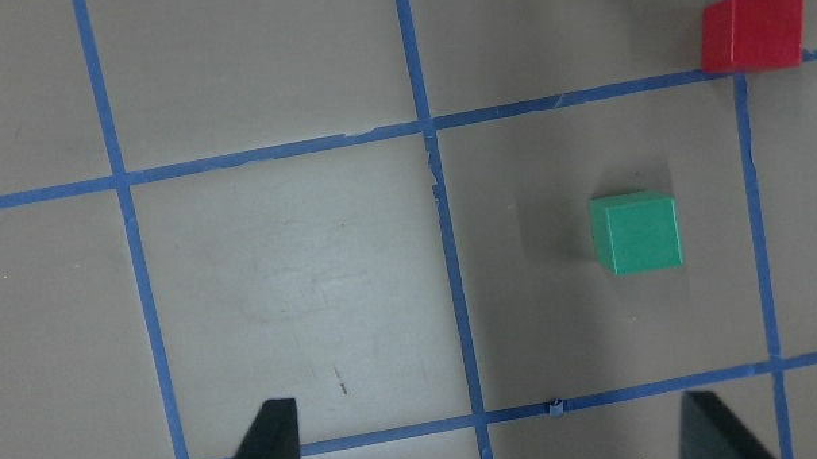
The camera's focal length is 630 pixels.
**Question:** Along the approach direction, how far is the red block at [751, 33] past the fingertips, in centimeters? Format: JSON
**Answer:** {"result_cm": 28.7}

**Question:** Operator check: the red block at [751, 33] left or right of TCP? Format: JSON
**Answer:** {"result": "right"}

